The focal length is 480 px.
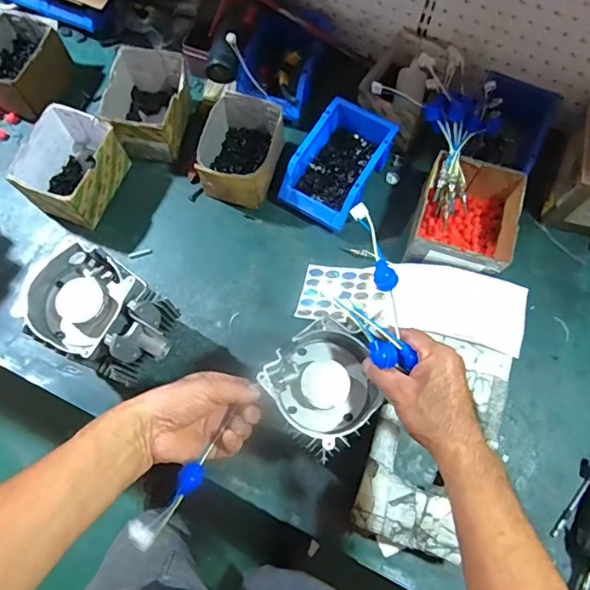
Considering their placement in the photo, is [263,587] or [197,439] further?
[263,587]

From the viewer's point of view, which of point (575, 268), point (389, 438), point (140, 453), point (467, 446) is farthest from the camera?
point (575, 268)

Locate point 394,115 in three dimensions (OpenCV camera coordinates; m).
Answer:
(0.155, -0.281, 0.755)

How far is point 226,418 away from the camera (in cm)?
51.3

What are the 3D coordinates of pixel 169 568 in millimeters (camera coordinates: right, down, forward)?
(-170, 370, 655)

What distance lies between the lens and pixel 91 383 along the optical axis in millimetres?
722

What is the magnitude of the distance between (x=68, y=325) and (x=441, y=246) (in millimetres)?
491

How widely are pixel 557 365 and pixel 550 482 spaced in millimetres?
162

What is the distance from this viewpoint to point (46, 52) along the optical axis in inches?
31.00

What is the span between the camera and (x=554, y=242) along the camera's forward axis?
76.1cm

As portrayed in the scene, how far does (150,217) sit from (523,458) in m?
0.665

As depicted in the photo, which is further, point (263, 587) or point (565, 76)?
point (263, 587)

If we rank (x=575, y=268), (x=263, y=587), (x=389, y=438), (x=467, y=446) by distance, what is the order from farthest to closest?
(x=263, y=587), (x=575, y=268), (x=389, y=438), (x=467, y=446)

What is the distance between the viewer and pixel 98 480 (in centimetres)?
41.0

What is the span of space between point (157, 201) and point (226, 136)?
6.27 inches

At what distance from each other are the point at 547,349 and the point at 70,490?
2.112 ft

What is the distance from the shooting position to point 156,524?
0.492 m

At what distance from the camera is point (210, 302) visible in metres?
0.744

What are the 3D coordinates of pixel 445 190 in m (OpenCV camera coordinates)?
(0.214, -0.149, 0.684)

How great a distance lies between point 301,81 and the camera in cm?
77.8

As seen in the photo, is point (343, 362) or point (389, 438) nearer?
point (343, 362)

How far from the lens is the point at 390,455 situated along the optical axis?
2.003ft

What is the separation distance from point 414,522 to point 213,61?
71.9 cm
